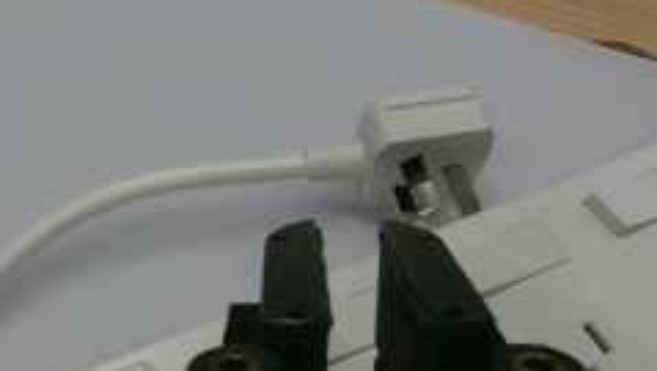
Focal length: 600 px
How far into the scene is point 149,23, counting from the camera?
About 0.263 m.
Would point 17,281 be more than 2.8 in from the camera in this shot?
Yep.
